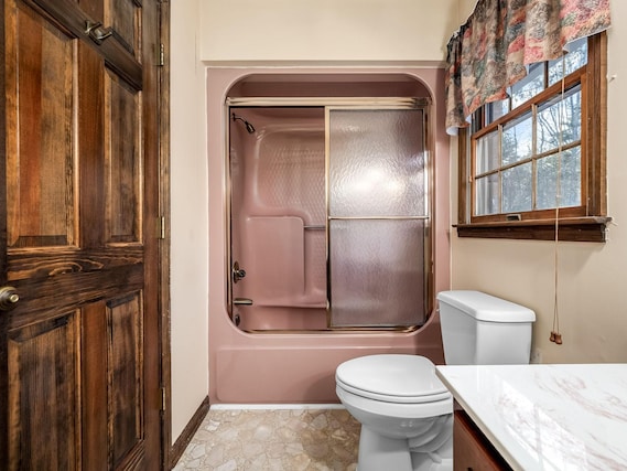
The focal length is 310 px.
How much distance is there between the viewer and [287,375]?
6.08 ft

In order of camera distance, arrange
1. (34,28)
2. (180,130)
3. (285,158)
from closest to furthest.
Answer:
(34,28) < (180,130) < (285,158)

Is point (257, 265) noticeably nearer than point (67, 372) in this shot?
No

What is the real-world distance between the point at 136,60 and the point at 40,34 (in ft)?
1.42

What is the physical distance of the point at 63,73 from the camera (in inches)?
32.5

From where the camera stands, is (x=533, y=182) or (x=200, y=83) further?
(x=200, y=83)

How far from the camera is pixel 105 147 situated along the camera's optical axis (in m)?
0.98

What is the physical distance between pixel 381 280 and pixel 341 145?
89 cm

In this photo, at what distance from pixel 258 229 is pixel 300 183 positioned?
54cm

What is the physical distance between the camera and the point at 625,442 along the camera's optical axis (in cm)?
44

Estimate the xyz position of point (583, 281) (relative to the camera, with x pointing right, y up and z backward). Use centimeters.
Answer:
(84, -14, -96)

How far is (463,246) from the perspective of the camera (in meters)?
1.74

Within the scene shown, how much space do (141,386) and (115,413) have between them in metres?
0.15

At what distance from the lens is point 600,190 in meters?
0.89

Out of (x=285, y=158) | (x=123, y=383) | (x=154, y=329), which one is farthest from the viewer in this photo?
(x=285, y=158)

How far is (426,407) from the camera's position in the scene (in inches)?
44.4

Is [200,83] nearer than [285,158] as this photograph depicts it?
Yes

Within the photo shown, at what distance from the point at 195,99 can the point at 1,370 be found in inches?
58.2

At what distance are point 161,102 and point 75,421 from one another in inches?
45.8

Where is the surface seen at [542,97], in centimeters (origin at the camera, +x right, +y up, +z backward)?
(86, 51, -116)

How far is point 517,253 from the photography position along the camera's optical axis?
4.12ft

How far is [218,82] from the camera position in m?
1.89

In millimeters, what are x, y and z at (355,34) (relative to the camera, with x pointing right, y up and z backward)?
(238, 1131, -1771)
